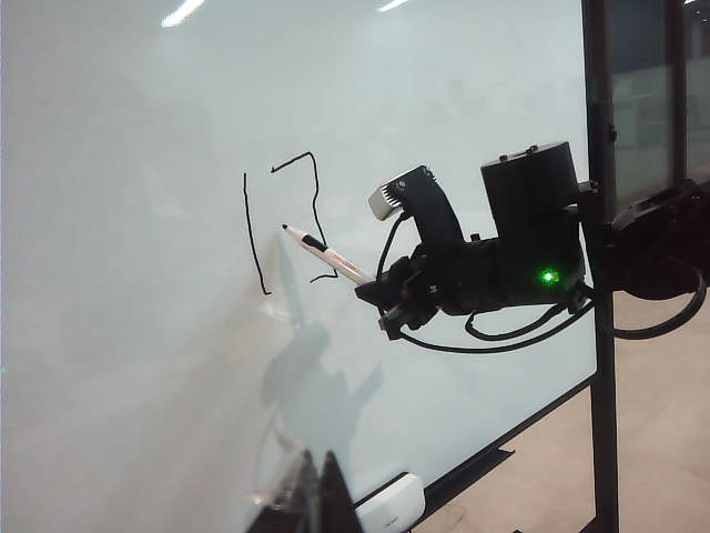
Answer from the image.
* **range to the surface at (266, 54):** 50.1cm
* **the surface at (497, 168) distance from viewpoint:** 34.3cm
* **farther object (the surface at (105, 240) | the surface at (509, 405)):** The surface at (509, 405)
